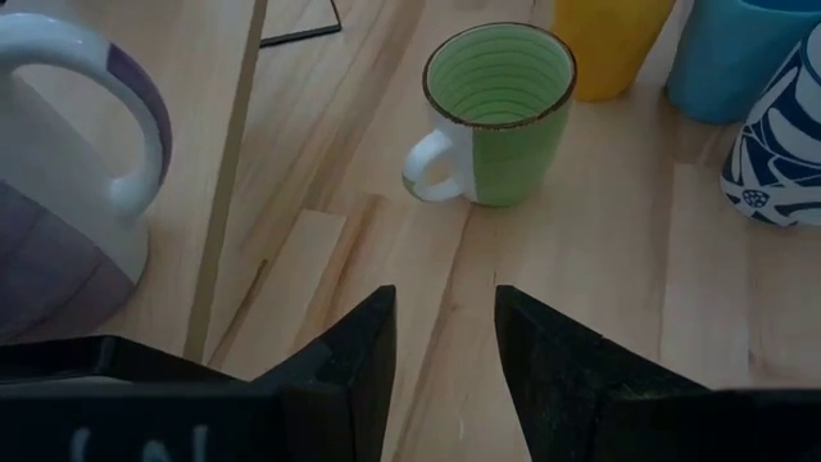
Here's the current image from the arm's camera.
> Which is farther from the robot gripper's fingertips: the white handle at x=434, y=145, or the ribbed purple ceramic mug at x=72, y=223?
The white handle
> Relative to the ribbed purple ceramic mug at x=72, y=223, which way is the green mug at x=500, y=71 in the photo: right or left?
Right
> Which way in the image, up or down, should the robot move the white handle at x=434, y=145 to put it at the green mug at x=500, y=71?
Up
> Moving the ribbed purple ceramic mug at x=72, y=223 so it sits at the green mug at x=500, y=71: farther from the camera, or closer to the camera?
Farther
